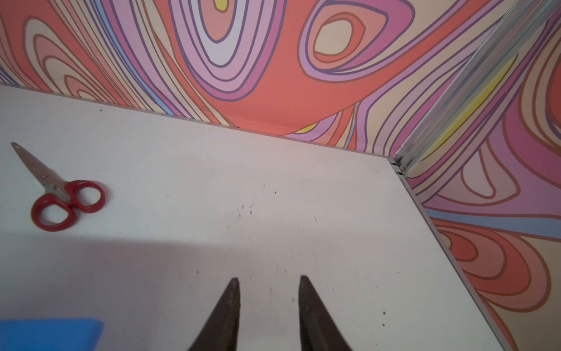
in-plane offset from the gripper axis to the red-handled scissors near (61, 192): Left 26.3 centimetres, down 3.9 centimetres.
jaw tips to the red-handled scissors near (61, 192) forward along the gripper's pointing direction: 14.5 centimetres.
